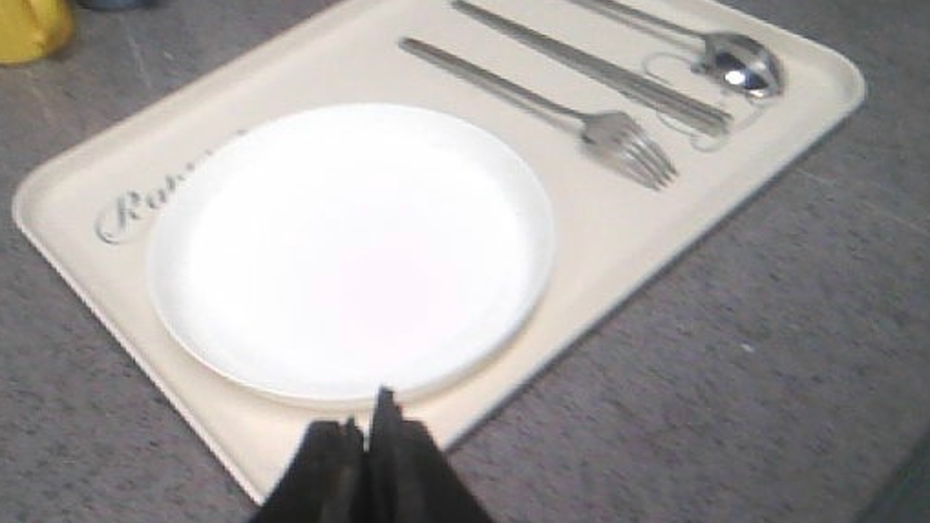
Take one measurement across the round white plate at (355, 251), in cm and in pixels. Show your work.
True size ≈ 18.1 cm
Edges: (150, 291), (552, 216)
Size in the image = √((552 − 150)² + (291 − 216)²) = 409 px
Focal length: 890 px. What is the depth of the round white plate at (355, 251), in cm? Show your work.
Depth = focal length × true size ÷ size in the image = 890 × 18.1 ÷ 409 = 39.4 cm
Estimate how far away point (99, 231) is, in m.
0.453
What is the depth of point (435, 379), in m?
0.353
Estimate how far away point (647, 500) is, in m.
0.324
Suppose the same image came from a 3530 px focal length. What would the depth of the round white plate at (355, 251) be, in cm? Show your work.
Depth = focal length × true size ÷ size in the image = 3530 × 18.1 ÷ 409 = 156.2 cm
